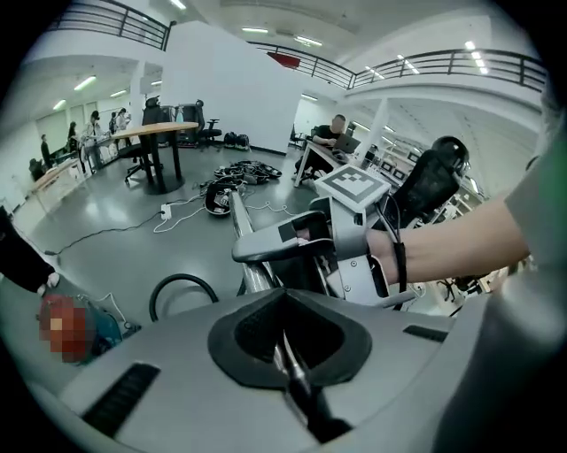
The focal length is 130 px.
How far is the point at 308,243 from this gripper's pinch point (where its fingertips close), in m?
0.04

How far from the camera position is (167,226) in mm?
980

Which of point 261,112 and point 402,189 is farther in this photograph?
point 261,112

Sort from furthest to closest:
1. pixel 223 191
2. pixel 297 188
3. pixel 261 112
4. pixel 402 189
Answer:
pixel 261 112, pixel 297 188, pixel 223 191, pixel 402 189

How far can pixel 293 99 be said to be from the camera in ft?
8.88

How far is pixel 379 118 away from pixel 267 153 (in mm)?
3002

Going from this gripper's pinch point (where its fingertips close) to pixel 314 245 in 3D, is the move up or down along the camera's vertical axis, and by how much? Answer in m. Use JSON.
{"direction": "up", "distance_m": 0.031}

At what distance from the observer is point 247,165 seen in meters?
2.08

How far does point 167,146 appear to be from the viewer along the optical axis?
2508 millimetres

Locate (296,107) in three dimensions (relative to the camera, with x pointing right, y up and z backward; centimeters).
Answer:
(34.8, 305.5, -284.7)

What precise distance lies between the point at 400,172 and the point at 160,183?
378.7cm

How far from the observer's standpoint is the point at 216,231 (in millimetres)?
1112

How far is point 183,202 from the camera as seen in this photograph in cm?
125.8

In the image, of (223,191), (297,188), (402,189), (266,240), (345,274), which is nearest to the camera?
(345,274)

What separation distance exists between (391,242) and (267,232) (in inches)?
5.45

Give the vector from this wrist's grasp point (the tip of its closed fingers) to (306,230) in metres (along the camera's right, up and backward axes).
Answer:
(0.016, 0.046, -0.030)

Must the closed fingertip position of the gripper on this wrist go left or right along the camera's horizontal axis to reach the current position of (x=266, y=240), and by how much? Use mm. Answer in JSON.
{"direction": "left", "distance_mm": 26}

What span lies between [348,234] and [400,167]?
3.06 meters

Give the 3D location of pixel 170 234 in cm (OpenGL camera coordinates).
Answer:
(-95.2, -9.6, -93.6)

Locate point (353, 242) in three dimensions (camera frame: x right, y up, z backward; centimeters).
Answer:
(6.5, -1.8, -11.4)

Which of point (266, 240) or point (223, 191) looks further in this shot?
point (223, 191)

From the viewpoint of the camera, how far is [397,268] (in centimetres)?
11.6

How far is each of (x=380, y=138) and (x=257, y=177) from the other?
3150 mm

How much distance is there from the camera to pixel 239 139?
301.6cm

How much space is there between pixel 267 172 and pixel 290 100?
244.3 cm

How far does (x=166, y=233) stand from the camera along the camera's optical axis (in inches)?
36.89

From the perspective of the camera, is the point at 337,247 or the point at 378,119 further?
the point at 378,119
